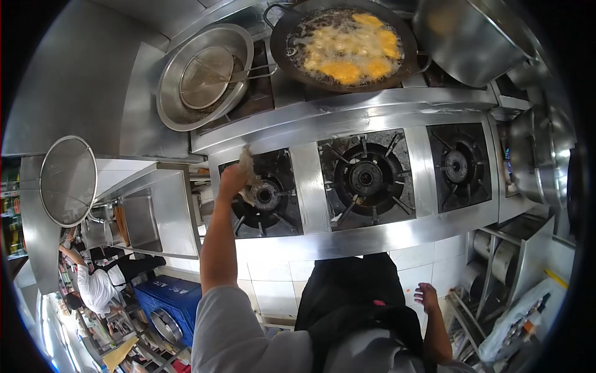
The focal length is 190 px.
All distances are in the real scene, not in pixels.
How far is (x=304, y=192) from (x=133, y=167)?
70.5cm

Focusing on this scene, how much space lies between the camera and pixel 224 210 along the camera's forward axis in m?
0.490

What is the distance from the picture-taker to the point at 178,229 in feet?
2.380

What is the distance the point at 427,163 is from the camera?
517mm

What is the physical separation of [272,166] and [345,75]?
384 mm

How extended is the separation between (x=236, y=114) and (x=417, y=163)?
24.18 inches

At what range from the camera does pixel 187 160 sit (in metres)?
0.646

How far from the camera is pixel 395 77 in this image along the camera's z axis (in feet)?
1.195

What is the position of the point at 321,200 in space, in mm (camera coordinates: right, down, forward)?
(101, 30, 624)

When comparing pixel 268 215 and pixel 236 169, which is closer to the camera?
pixel 236 169

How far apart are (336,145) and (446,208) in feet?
1.469

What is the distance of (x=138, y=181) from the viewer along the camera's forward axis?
0.805m

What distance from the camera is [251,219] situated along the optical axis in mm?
722

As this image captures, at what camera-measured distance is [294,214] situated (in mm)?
652

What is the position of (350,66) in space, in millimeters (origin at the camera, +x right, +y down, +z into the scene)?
(152, -319, 394)

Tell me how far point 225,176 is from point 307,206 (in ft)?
0.936

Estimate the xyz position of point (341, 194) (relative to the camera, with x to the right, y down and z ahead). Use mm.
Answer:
(166, 8, 619)

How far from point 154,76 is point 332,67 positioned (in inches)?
23.77

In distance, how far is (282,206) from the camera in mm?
708
